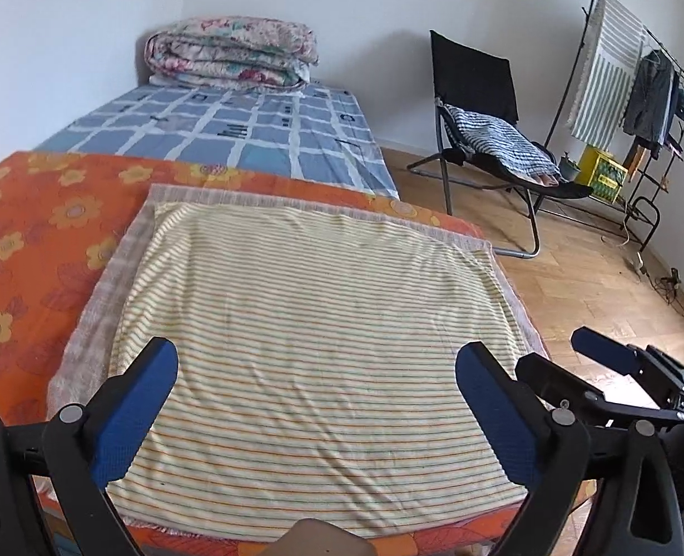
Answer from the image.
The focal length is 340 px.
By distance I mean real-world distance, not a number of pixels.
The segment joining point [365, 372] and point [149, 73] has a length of 152 centimetres.
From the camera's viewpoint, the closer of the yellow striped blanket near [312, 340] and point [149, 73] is the yellow striped blanket near [312, 340].
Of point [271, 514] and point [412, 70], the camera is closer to point [271, 514].
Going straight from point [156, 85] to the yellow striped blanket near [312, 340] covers 136 centimetres.
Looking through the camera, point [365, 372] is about 37 centimetres away.
